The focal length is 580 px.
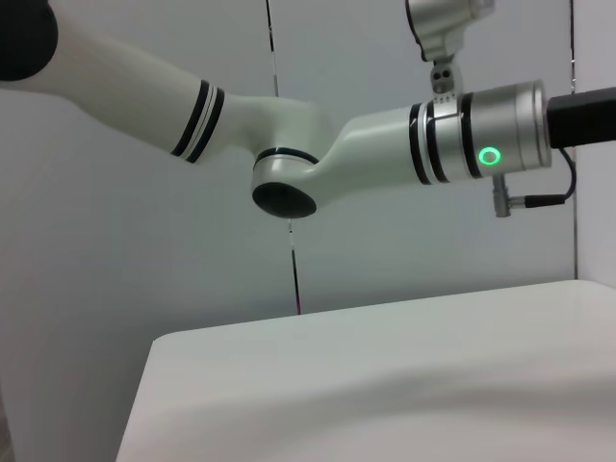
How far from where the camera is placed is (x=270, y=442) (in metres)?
0.468

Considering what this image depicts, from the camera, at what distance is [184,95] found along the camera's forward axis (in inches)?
17.15

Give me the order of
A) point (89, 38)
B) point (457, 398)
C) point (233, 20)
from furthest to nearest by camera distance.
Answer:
1. point (233, 20)
2. point (457, 398)
3. point (89, 38)

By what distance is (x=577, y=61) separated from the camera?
75.2 cm

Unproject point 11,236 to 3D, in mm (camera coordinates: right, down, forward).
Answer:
(-364, 4, 706)

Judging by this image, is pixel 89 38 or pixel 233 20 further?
pixel 233 20

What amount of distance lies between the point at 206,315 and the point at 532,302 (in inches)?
16.30

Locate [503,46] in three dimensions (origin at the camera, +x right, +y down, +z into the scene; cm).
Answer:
(24.0, -23.6, 74.6)

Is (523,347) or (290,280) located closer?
(523,347)

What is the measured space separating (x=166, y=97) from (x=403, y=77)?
387 mm

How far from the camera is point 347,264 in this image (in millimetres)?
771

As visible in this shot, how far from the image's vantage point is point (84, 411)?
0.761 m

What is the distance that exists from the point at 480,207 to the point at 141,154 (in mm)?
442

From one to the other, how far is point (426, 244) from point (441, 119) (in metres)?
0.395

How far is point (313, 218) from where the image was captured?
752mm

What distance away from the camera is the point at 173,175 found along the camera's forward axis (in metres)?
0.720

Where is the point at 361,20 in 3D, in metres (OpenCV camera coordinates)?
(0.057, -0.258, 0.712)

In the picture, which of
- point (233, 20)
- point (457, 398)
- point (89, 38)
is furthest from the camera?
point (233, 20)

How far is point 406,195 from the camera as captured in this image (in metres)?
0.765

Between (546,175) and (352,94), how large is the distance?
0.286m

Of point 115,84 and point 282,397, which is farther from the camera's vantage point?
point 282,397

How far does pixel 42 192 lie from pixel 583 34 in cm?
69.0

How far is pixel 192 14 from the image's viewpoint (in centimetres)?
68.3
